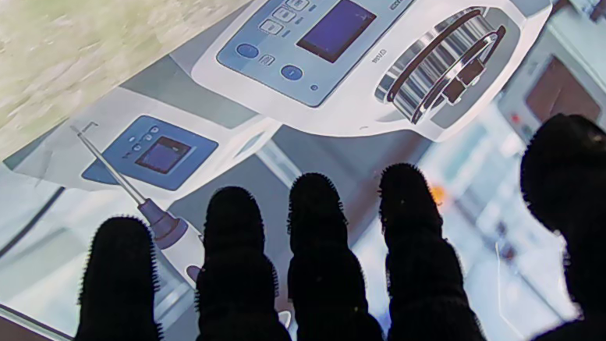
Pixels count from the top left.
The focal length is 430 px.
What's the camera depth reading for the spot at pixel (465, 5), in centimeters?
77.8 cm, roughly.

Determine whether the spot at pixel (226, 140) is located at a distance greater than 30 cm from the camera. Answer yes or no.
yes

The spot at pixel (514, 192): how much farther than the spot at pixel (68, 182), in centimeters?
The spot at pixel (514, 192) is farther by 18.6 cm.

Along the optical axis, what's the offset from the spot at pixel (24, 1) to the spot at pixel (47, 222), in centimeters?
The spot at pixel (47, 222) is farther by 26.6 cm.

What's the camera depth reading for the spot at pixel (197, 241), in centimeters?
Approximately 55.4 cm.

